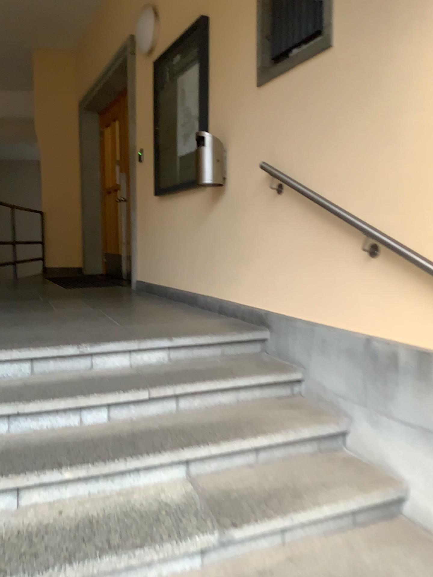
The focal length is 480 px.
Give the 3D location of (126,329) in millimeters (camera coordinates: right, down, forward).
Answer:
(-502, 264, 2682)

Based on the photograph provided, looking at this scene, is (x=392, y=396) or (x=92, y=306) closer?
(x=392, y=396)

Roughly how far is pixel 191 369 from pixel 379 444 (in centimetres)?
91

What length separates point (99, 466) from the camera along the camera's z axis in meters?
1.72

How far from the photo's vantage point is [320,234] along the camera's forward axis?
7.51ft

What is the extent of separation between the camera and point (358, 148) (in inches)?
80.0

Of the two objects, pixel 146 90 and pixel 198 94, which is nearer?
pixel 198 94

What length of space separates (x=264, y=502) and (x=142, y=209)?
354cm

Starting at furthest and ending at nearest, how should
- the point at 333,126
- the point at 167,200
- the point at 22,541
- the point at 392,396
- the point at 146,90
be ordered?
the point at 146,90
the point at 167,200
the point at 333,126
the point at 392,396
the point at 22,541

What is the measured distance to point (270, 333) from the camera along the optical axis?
261 centimetres

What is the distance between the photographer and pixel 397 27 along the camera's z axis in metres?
1.83

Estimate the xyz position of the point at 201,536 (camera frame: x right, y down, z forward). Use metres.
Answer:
(-0.05, 0.80, 1.50)

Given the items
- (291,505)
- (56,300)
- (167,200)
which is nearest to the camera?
(291,505)

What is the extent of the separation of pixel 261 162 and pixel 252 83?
1.59ft

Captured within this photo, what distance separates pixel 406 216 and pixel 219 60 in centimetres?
197

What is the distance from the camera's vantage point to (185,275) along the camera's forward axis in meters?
3.77

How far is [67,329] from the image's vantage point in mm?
2658

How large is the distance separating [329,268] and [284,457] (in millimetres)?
869

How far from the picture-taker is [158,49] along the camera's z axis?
4.30 metres

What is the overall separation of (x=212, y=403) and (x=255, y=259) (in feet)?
3.20

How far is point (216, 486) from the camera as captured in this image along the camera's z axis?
180 cm

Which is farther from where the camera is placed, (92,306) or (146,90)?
(146,90)

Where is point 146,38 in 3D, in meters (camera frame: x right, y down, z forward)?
(-0.66, -2.34, 4.58)
